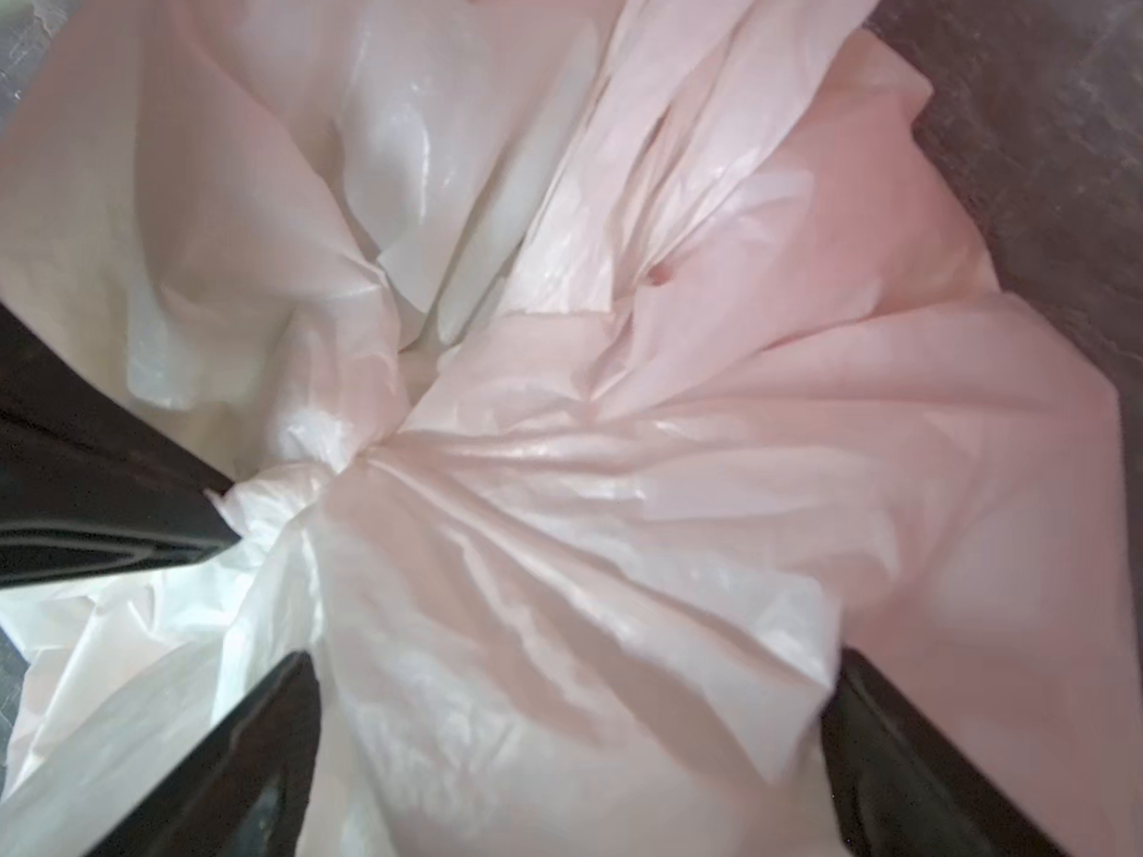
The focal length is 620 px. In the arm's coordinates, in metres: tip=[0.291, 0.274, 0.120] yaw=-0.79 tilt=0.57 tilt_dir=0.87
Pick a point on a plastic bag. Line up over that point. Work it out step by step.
Plastic bag: pixel (621, 528)
Spot straight below the gripper: (571, 542)
Error right in the image ≈ 0.010 m
Error up in the image ≈ 0.023 m
Image right, in the arm's axes = (cos(yaw), sin(yaw)) = (cos(-0.79), sin(-0.79)) = (0.704, -0.710)
Image up, in the arm's axes = (-sin(yaw), cos(yaw)) = (0.710, 0.704)
Move = error right × image right + error up × image up = 0.010 × (0.704, -0.710) + 0.023 × (0.710, 0.704) = (0.023, 0.009) m
Goal = tip + move = (0.291, 0.274) + (0.023, 0.009) = (0.314, 0.283) m
Distance to move = √(0.023² + 0.009²) = 0.025 m
Lined up before moving (within 0.02 m)? 0.025 ≥ 0.02, so no
